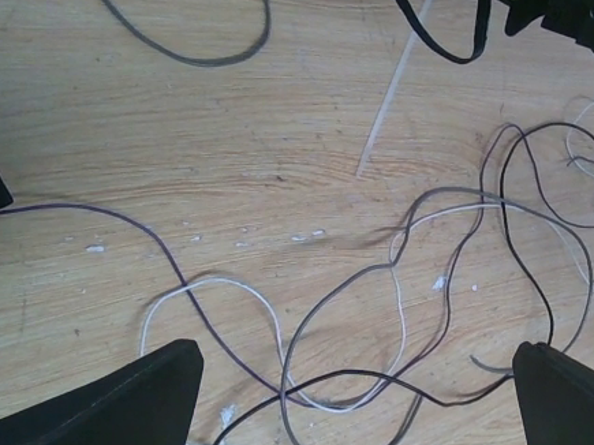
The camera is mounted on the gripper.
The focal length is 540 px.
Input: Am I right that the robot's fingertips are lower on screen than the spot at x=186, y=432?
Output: No
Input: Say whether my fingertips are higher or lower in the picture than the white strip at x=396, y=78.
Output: Lower
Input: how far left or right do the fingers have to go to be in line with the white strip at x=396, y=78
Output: 3.9 cm right
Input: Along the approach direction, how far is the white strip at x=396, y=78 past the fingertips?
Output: Around 29.2 cm
